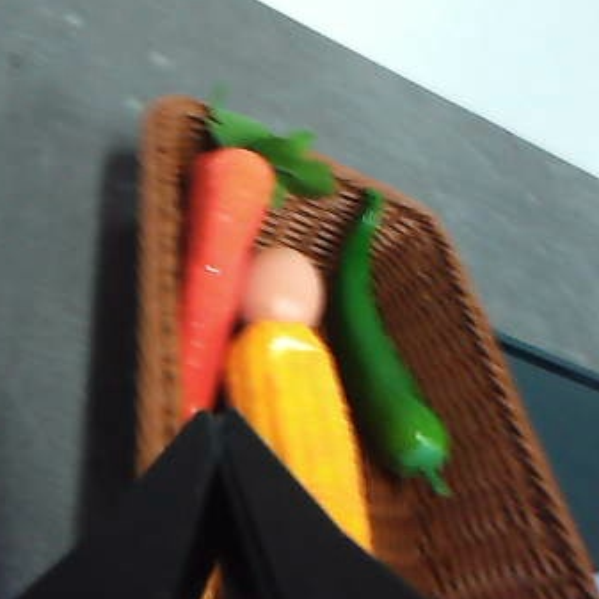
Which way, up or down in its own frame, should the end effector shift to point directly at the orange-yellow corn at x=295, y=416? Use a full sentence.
In the gripper's own frame, pointing straight at the orange-yellow corn at x=295, y=416 requires the gripper to move down.
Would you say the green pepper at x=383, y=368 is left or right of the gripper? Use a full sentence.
To reach the green pepper at x=383, y=368, the hand has to go right.
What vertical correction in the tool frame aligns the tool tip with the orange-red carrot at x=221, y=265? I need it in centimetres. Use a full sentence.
In gripper coordinates, the vertical correction needed to align with the orange-red carrot at x=221, y=265 is 6.8 centimetres down.
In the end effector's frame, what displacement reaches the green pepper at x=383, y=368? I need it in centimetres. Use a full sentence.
Measured from the fingertips in the gripper's own frame, the green pepper at x=383, y=368 lies 7.9 centimetres to the right, 12.6 centimetres down and 24.0 centimetres forward.
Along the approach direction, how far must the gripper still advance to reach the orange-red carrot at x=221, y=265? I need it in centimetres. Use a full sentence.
The axial distance from the jaws to the orange-red carrot at x=221, y=265 is 23.1 centimetres.
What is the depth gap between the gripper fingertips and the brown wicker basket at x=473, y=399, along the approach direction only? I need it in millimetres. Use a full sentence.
The axial distance from the jaws to the brown wicker basket at x=473, y=399 is 234 millimetres.
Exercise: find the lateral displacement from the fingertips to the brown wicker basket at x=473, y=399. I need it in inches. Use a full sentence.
To line the gripper up with the brown wicker basket at x=473, y=399, it needs to move 4.8 inches to the right.
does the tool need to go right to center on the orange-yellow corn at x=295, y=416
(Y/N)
Y.
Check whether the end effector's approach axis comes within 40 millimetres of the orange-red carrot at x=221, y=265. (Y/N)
N.
